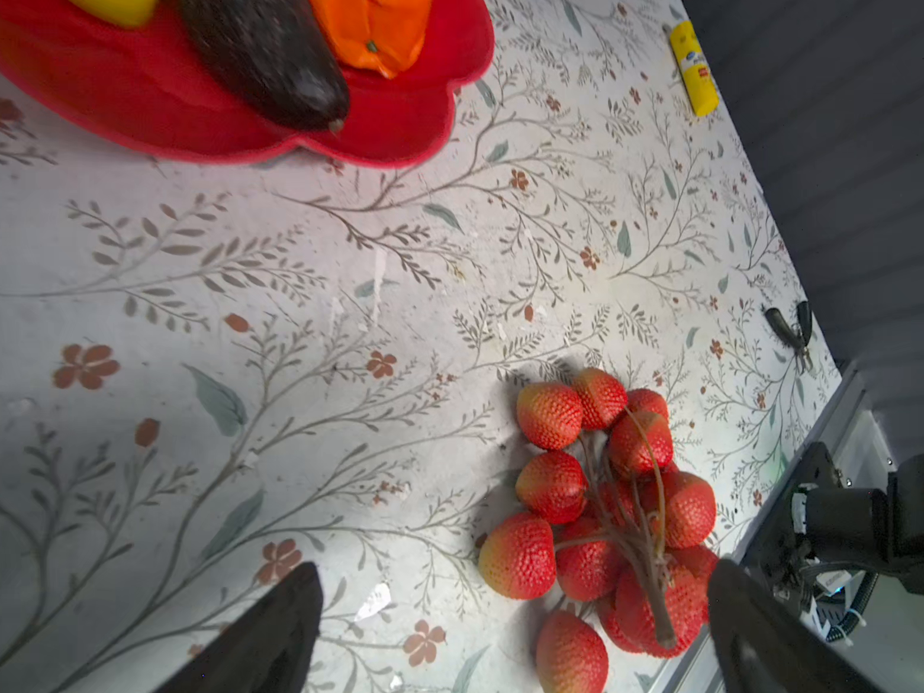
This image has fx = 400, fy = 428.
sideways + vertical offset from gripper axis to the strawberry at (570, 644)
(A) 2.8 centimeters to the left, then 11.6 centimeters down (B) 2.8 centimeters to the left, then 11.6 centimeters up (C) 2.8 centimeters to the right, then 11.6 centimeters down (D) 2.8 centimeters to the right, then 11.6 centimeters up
C
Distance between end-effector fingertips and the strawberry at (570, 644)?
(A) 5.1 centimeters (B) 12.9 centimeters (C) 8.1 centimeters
B
